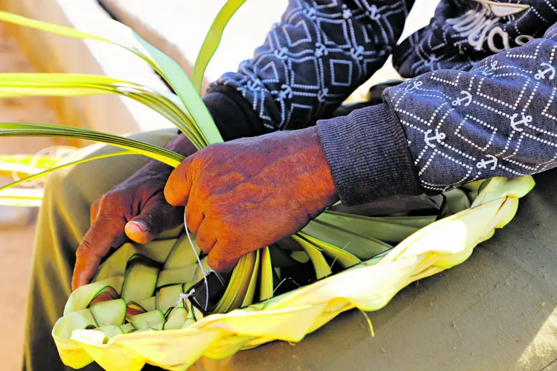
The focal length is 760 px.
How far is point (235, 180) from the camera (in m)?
0.681
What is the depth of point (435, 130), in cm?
62.9
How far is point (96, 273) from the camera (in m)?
0.756
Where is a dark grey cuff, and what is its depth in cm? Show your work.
Location: (369, 155)
Edge pixels: (338, 117), (399, 194)
Size in the image = sqrt((399 - 338)^2 + (194 - 117)^2) = 98 px
Actual size: about 8.4 cm
Distance = focal length * actual size / size in the image = 760 * 8.4 / 98 = 65.1 cm
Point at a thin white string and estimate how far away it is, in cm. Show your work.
Location: (198, 262)
Edge pixels: (184, 208), (207, 309)
Size in the image = sqrt((207 - 184)^2 + (309 - 208)^2) = 104 px
Actual size: about 9.2 cm
Distance = focal length * actual size / size in the image = 760 * 9.2 / 104 = 67.2 cm
